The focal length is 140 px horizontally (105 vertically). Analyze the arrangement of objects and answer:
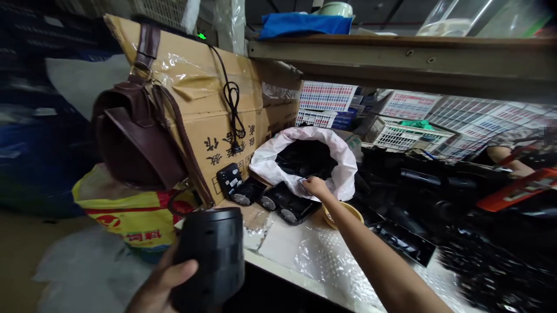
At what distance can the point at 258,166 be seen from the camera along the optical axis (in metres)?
0.489

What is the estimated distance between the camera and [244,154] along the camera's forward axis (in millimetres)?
458

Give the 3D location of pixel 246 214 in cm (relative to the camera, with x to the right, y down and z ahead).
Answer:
(-8.7, 22.6, 38.9)

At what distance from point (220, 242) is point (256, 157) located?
36.6cm

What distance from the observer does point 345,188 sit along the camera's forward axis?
1.500ft

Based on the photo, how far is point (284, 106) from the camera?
703 mm

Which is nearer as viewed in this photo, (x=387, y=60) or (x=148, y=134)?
(x=148, y=134)

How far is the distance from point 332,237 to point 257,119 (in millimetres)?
495

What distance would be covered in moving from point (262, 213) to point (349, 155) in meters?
0.349

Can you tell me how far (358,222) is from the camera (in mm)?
284

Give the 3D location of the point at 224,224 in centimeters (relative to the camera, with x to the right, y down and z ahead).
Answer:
(-6.4, 11.2, 16.7)

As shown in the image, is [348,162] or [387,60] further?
[348,162]

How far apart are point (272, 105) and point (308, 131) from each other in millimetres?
235

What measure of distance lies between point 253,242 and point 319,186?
244mm

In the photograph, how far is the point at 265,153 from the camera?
49.6 cm

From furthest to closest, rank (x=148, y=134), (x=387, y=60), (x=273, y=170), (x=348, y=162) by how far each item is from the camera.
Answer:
(x=273, y=170)
(x=348, y=162)
(x=387, y=60)
(x=148, y=134)

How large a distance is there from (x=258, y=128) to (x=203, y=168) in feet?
0.827

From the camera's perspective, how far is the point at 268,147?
1.617 ft

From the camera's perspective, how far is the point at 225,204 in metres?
0.415

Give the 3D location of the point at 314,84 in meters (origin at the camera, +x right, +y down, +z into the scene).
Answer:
(0.468, -1.174, 1.716)

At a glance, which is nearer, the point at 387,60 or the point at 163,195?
the point at 387,60

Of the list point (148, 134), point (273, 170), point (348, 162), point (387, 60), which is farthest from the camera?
point (273, 170)

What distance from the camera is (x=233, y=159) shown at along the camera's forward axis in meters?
0.398
